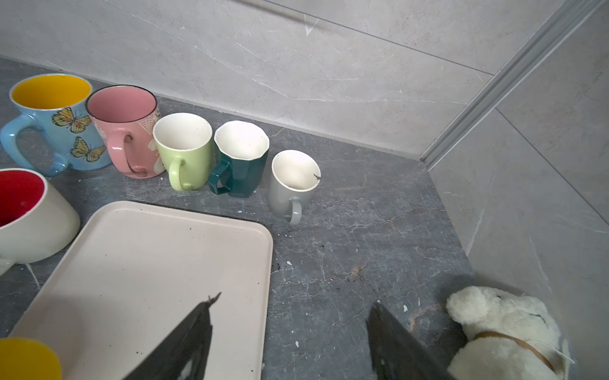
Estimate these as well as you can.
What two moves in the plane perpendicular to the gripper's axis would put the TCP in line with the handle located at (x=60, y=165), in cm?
Move 35.8cm to the left and 2.5cm down.

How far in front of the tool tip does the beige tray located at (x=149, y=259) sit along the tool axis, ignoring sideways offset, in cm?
Approx. 17.0cm.

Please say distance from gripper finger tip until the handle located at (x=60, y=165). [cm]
approx 43.3cm

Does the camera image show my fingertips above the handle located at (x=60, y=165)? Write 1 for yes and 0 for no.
0.

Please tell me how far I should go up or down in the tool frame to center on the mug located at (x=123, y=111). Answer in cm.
The gripper should go 4.3cm up.

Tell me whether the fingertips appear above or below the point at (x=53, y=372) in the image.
The fingertips appear above the point at (x=53, y=372) in the image.

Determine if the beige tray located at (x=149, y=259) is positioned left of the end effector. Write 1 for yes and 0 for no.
1

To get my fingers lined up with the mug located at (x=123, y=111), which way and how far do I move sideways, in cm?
Looks like 26.3cm to the left.

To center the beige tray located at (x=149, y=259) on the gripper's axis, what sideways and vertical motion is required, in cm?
It's 21.0cm to the left and 13.3cm down.

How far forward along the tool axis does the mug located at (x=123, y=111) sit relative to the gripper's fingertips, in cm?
27.9cm from the fingertips.

